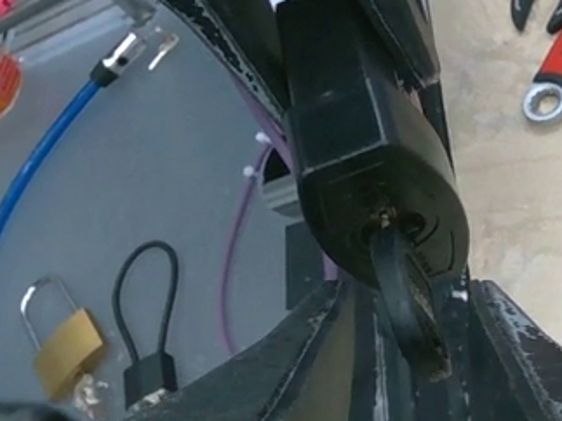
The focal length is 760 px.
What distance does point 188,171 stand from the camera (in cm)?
63.9

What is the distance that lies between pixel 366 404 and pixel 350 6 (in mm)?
342

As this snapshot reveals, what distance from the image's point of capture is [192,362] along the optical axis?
0.544 meters

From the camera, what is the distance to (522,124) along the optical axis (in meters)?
0.484

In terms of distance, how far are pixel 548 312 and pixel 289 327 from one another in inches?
13.56

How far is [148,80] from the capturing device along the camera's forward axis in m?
0.729

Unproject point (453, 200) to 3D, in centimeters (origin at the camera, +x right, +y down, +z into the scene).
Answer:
(3.3, -0.2, 14.2)

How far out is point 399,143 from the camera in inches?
5.16

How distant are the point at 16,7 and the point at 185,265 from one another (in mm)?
633

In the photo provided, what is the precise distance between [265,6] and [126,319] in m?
0.460

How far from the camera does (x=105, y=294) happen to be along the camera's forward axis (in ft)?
2.050

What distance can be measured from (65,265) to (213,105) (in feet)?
0.590

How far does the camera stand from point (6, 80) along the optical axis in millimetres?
832

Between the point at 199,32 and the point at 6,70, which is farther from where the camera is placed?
the point at 6,70

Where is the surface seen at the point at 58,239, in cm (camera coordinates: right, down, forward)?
(-18.6, 2.3, 69.4)

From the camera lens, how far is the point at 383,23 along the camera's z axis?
15.0 centimetres

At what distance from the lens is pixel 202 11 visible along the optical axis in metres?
0.149

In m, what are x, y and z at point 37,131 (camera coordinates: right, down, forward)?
(-0.235, -0.080, 0.794)

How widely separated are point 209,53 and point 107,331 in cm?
25.9
